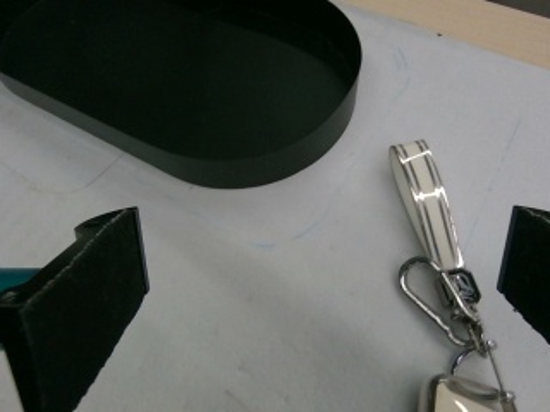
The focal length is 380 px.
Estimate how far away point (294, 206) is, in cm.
20.9
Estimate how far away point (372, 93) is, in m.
0.24
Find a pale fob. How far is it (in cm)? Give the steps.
Pixel: (452, 393)
Edges: (421, 393), (499, 393)
Size in the image = 499 - 421 = 78 px
Physical size ~ 3.0 cm
Depth = focal length * physical size / size in the image = 380 * 3.0 / 78 = 14.6 cm
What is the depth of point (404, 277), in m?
0.18
